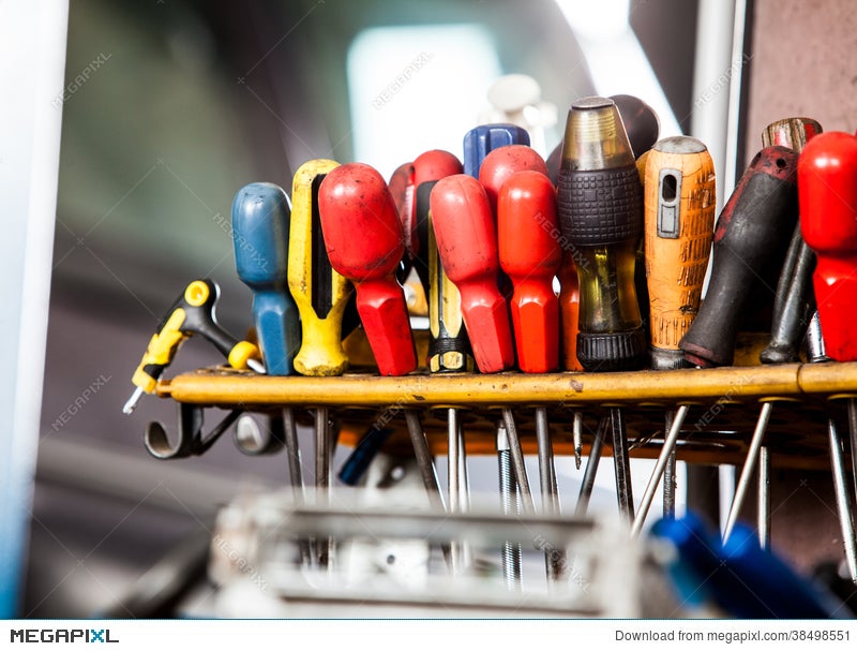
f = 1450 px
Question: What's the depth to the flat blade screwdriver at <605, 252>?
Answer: From the viewpoint of this photo, the flat blade screwdriver at <605, 252> is 670 mm away.

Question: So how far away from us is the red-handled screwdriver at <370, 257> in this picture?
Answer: The camera is separated from the red-handled screwdriver at <370, 257> by 691 mm.

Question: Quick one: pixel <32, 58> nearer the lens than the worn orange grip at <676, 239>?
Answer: Nope.

